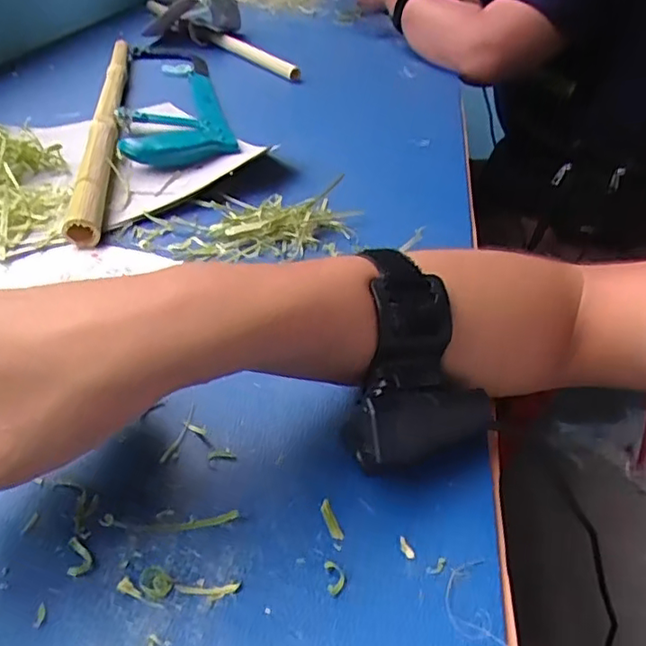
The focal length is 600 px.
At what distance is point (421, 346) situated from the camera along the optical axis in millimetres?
276

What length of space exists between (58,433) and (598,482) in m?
1.356

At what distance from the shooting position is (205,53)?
83.5 centimetres

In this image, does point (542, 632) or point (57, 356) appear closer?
point (57, 356)

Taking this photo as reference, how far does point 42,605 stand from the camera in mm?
230

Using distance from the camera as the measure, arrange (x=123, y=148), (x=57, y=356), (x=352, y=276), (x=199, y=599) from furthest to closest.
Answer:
1. (x=123, y=148)
2. (x=352, y=276)
3. (x=199, y=599)
4. (x=57, y=356)

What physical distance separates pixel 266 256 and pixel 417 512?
231mm

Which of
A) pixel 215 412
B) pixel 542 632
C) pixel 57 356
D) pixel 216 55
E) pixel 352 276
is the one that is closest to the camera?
pixel 57 356

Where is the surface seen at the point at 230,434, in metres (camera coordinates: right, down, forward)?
(-0.047, 0.056, 0.305)

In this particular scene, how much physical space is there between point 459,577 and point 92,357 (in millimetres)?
171

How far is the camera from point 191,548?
0.255 m

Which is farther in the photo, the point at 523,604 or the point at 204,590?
the point at 523,604

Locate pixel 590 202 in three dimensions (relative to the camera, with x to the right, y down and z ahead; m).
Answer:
(0.438, -0.196, 0.980)

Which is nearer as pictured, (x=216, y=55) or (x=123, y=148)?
(x=123, y=148)

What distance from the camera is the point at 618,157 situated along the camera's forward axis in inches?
38.13

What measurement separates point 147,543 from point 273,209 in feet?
0.915

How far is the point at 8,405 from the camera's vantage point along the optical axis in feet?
0.673

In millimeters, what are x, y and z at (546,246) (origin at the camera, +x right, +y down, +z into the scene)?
(383, -132, 1026)

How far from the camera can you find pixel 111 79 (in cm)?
67.3

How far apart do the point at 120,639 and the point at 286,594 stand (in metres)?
0.064

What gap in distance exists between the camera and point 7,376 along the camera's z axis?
20.5 cm

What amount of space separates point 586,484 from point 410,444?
48.72 inches

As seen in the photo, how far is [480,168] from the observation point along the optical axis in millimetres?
1337
